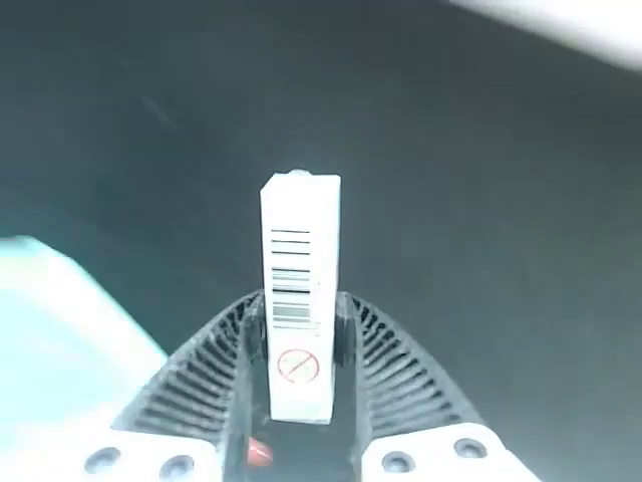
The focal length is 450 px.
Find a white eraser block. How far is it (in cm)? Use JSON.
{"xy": [301, 251], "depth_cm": 11.4}
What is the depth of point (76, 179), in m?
0.353
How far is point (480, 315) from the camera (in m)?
0.325
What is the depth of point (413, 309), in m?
0.325
